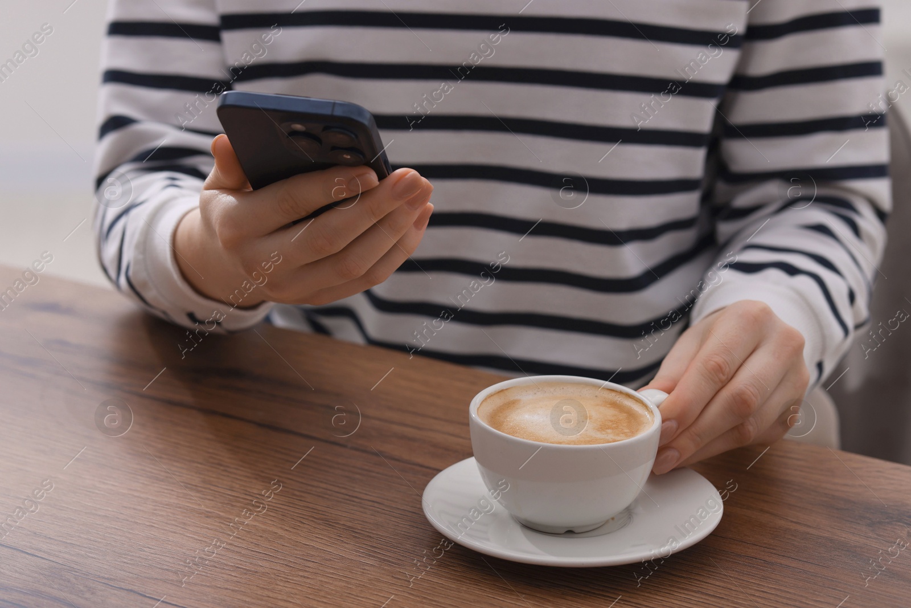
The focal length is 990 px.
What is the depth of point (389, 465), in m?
0.573
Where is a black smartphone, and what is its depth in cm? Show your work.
Pixel: (299, 135)
Opposite edges: (222, 126), (382, 146)
Apparent size = sqrt((382 - 222)**2 + (146 - 126)**2) = 161 px
True size ~ 7.9 cm
Depth = focal length * true size / apparent size = 990 * 7.9 / 161 = 48.6 cm
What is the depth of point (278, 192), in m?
0.532
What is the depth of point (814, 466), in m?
0.581
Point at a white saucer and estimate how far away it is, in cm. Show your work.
Pixel: (602, 545)
Opposite edges: (427, 518), (719, 521)
Apparent size = sqrt((719 - 427)**2 + (521 - 518)**2) = 292 px
True size ~ 14.7 cm
Depth = focal length * true size / apparent size = 990 * 14.7 / 292 = 49.8 cm
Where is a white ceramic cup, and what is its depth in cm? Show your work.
Pixel: (563, 466)
Opposite edges: (477, 466), (651, 466)
Apparent size = 651 - 477 = 174 px
True size ~ 8.4 cm
Depth = focal length * true size / apparent size = 990 * 8.4 / 174 = 47.8 cm
